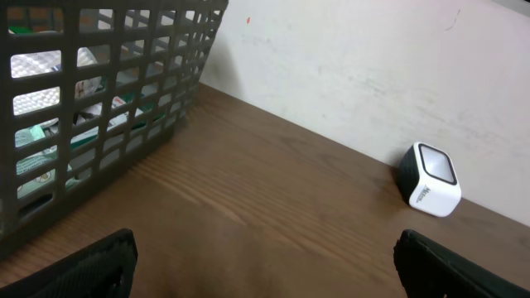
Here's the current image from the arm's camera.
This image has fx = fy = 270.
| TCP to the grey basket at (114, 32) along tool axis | 0.126m. |
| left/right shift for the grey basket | Left: 0.102m. |
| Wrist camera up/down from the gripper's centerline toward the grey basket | Up. |
